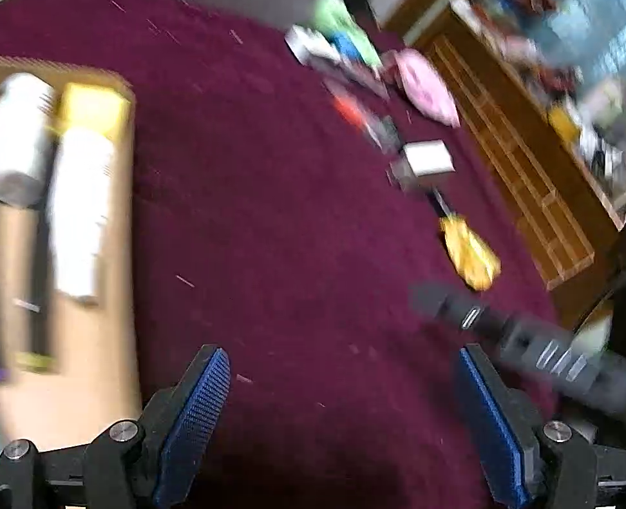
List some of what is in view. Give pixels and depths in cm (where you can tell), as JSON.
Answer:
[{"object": "cardboard box", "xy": [123, 228]}, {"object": "yellow block", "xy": [94, 109], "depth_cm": 19.5}, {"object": "maroon worktop", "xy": [284, 215], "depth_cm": 28.9}]

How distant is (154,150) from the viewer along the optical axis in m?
0.254

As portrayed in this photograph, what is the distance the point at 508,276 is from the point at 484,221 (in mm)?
79

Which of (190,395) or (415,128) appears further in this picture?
(415,128)

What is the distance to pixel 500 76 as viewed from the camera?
1.032m

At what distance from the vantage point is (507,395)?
84mm

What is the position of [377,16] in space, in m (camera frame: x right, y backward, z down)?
(0.298, -1.669, -1.167)

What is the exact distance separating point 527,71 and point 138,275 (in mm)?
1269

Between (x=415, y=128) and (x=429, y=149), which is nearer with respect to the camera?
(x=429, y=149)

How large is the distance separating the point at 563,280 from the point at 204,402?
42.18 inches

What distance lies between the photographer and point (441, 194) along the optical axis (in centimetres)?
41.9

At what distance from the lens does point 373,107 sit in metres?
0.471

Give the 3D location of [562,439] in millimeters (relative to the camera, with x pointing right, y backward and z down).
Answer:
(53, -66, 40)

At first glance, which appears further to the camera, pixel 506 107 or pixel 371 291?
pixel 506 107

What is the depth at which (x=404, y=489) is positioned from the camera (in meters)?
0.215

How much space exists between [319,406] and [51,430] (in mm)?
149

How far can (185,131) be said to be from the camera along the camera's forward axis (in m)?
0.279

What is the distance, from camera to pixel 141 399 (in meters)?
0.166
